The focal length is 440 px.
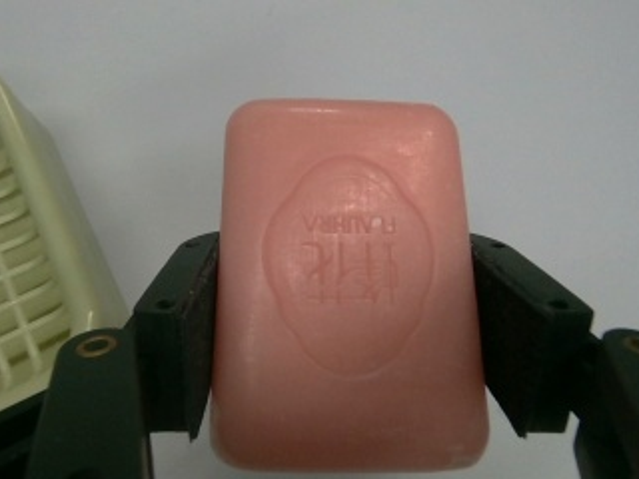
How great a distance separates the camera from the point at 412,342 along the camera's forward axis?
7.2 cm

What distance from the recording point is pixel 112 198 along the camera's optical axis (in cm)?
16.2

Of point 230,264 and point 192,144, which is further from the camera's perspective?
point 192,144

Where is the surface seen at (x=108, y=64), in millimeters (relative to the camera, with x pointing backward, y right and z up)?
(-183, -92, 76)

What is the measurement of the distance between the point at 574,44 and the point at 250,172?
225 mm

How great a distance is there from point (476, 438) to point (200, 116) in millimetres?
157

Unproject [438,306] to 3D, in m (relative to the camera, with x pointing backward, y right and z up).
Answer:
(-0.074, 0.020, -0.011)

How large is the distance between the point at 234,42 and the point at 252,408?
0.177m

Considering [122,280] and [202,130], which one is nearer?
[122,280]

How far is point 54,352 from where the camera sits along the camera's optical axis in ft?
0.409

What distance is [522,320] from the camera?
0.232 ft

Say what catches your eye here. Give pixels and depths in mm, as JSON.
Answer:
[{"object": "pale yellow-green soap dish", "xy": [64, 214], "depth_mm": 127}]

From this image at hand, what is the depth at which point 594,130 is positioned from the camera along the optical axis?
8.25 inches

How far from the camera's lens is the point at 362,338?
0.070 metres

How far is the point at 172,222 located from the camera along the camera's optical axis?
0.162 meters

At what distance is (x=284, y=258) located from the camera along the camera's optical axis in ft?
0.238

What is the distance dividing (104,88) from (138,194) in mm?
53

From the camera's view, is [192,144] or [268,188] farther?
[192,144]
